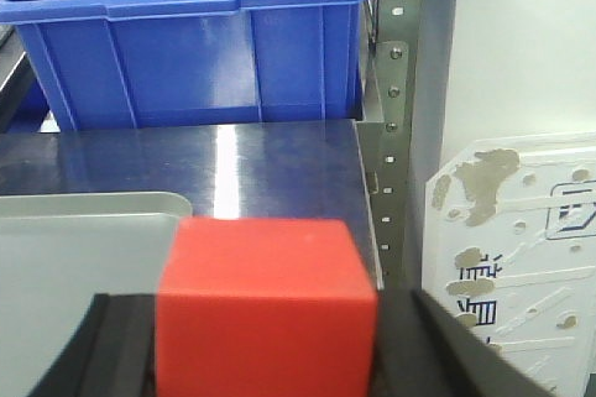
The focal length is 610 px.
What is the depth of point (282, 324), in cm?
8.7
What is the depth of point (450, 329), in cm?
9.9
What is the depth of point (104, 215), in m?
0.495
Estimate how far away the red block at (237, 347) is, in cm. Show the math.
Real size ≈ 3.2 cm
Edges: (156, 346), (373, 350)
Size in the image = √((373 - 156)² + (350 - 346)²) = 217 px
Distance from the camera = focal length · real size / size in the image = 610 · 3.2 / 217 = 9.0 cm
